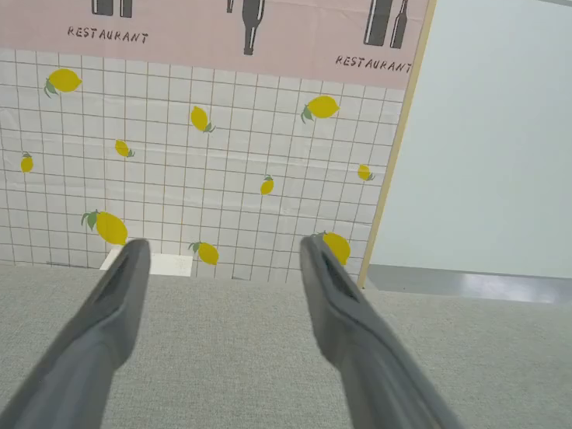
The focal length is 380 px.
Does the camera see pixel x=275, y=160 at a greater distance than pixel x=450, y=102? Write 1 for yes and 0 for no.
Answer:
0
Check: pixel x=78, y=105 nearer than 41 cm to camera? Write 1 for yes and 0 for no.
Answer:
0
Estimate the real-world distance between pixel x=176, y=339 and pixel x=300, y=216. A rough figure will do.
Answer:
Looks like 68 cm.
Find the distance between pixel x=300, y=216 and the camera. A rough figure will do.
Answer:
Around 101 cm.
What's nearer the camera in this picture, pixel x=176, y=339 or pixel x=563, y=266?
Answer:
Pixel x=176, y=339, I think.
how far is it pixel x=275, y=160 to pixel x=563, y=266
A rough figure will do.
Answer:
approx 111 cm
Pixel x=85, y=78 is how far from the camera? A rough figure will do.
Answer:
Estimated at 79 cm.
